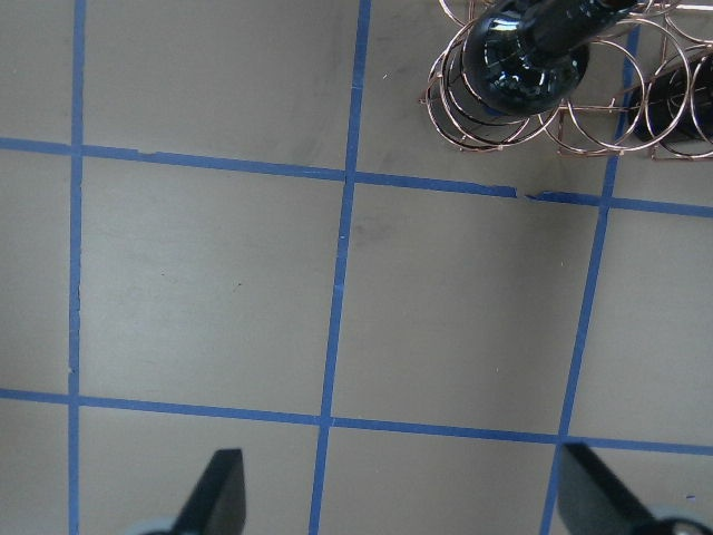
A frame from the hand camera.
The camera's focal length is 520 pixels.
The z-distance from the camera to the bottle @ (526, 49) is 0.275 m.
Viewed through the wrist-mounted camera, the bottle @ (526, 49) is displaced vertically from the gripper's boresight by 0.164 m up.
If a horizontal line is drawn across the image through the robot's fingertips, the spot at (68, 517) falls below it.
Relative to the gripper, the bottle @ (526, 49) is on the right.
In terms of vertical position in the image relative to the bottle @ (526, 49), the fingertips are further down.
